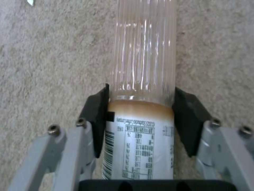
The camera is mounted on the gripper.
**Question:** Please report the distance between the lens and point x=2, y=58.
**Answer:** 6.7 inches

